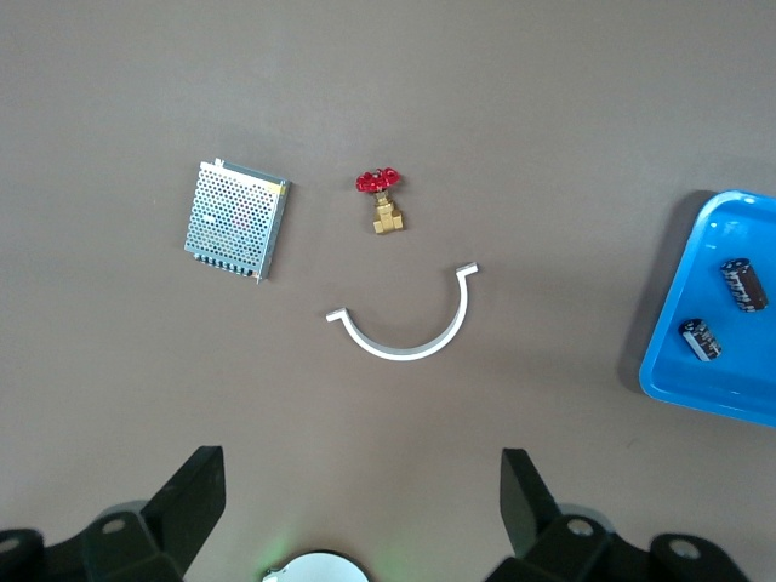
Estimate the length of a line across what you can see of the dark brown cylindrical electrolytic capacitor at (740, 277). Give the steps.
Actual span: about 6.5 cm
Edges: (731, 259), (756, 309)
Span in pixels = sqrt((756 - 731)^2 + (309 - 259)^2) = 56 px
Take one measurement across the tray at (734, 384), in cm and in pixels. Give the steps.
Actual span: about 25.9 cm
Edges: (708, 201), (708, 411)
Span in pixels = 411 - 201 = 210 px
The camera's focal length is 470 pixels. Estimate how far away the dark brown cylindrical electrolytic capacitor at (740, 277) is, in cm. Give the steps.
Depth = focal length * actual span / span in pixels = 470 * 6.5 / 56 = 54.6 cm
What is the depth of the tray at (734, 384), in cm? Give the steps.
Depth = focal length * actual span / span in pixels = 470 * 25.9 / 210 = 58.0 cm
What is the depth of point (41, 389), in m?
0.667
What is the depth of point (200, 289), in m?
0.622
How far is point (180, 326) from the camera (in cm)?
63.5
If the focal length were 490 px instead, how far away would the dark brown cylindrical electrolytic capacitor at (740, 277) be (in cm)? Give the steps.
Depth = focal length * actual span / span in pixels = 490 * 6.5 / 56 = 56.9 cm
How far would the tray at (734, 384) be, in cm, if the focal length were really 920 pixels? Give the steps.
Depth = focal length * actual span / span in pixels = 920 * 25.9 / 210 = 113.5 cm
